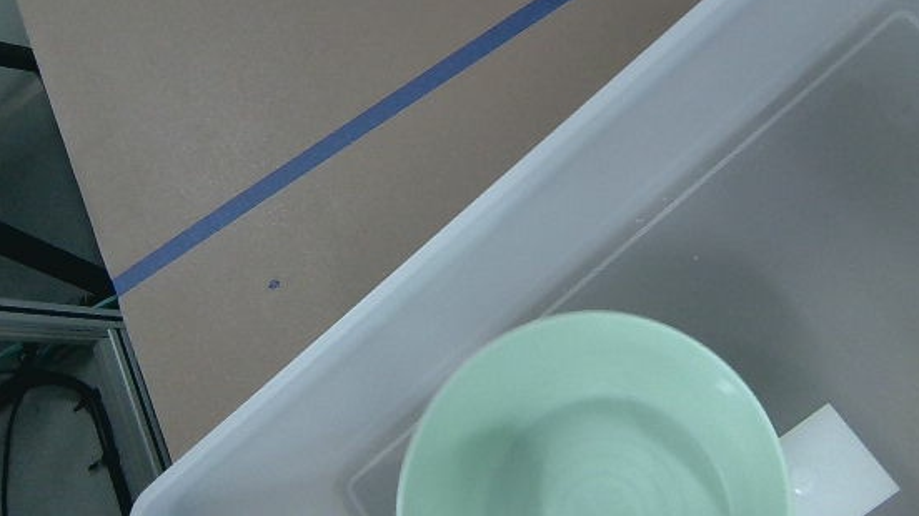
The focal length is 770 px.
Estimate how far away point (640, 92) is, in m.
0.226
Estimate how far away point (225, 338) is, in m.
0.344
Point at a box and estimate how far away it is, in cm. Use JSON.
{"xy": [520, 232], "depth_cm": 25.2}
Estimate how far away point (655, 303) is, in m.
0.292
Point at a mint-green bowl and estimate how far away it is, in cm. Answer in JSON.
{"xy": [595, 466], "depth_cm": 26.7}
